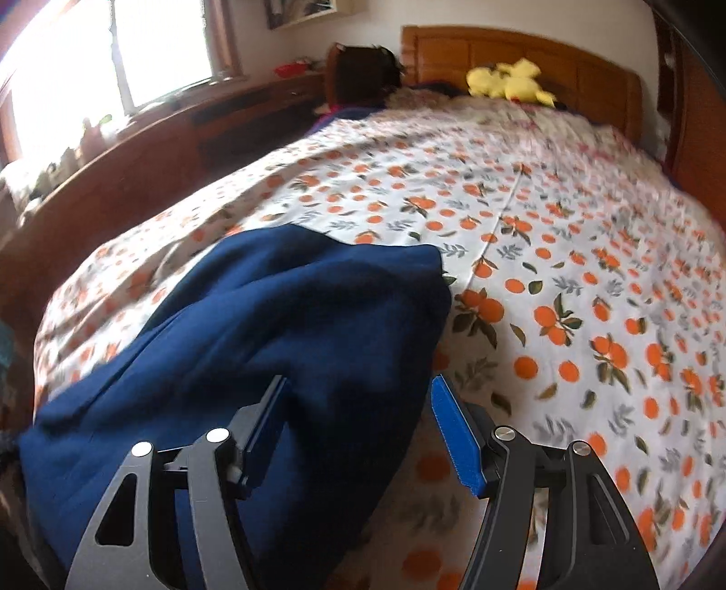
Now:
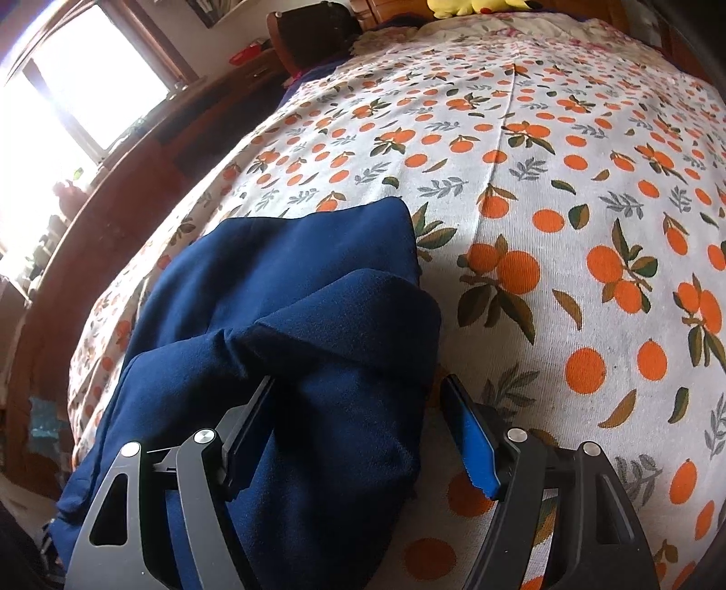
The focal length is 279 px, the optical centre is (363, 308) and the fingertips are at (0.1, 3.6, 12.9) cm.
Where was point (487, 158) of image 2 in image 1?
[483, 237]
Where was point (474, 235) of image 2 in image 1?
[467, 284]
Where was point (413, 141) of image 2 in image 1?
[433, 210]
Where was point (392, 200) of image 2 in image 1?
[430, 247]
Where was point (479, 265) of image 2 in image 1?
[468, 302]
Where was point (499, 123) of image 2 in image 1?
[497, 214]
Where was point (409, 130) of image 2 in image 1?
[432, 200]
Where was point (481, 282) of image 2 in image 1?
[468, 311]
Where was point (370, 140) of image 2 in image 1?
[401, 198]
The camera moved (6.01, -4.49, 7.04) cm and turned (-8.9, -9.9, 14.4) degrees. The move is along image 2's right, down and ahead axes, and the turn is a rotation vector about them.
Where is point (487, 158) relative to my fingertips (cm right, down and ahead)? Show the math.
In image 1: (483, 237)
Lens distortion: too large to triangulate
Depth by eye: about 18.4 cm
Right of the camera: about 9.9 cm
Down from the camera: about -12.0 cm
From the fingertips = (right, down, depth) - fingertips = (9.9, -12.0, 18.4) - (0.1, 3.6, 12.9) = (9.8, -15.6, 5.5) cm
Would closing now pinch that exact spot? no
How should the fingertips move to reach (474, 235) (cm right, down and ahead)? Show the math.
In image 1: (467, 284)
Lens distortion: small
Corrected for the turn = (467, 284) rotated by (8.9, 9.9, -14.4) degrees = (514, 201)
Disparity in x = 514 - 474 = 40 px
Pixels from centre = 514 - 363 = 151 px
Depth = (focal length * move right - pixels from centre * move ahead) / disparity = (279 * 6.01 - 151 * 7.04) / 40 = (1676.79 - 1063.04) / 40 = 613.75 / 40 = 15.3 cm
Right of the camera: about 6.6 cm
Down from the camera: about -4.3 cm
From the fingertips = (right, down, depth) - fingertips = (6.6, -4.3, 15.3) - (0.1, 3.6, 12.9) = (6.5, -7.9, 2.4) cm
Would closing now pinch that exact spot? no
